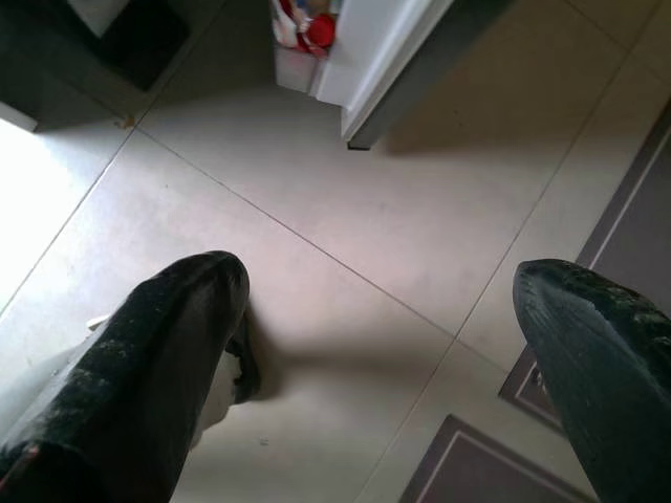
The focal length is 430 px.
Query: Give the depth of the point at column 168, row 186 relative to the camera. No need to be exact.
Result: Somewhere near 24 inches.
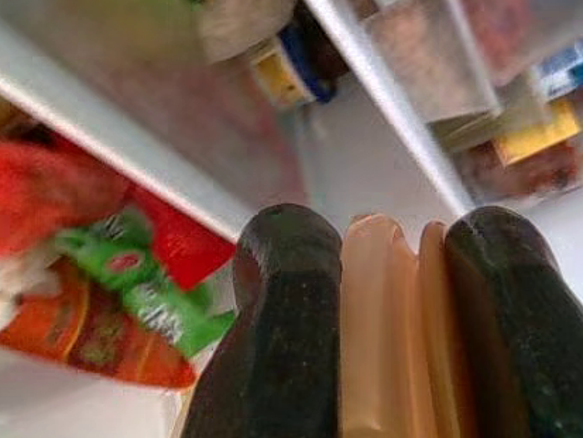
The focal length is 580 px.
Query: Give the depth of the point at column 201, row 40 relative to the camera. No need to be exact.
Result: Somewhere near 20 inches.
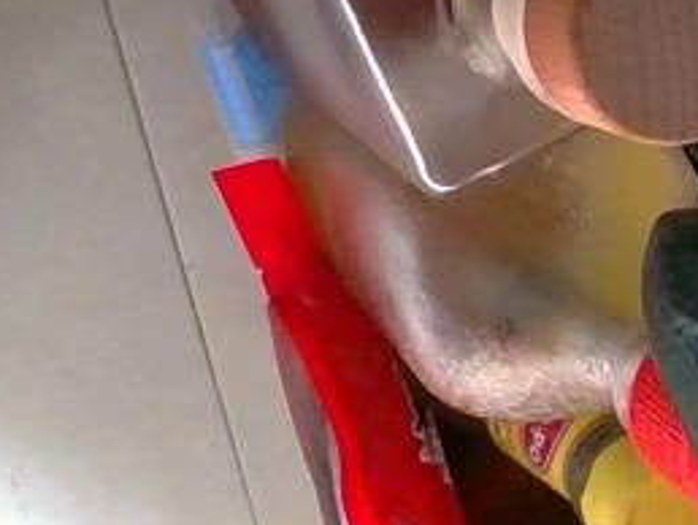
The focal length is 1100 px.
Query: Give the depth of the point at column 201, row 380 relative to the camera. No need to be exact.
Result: Somewhere near 24 inches.
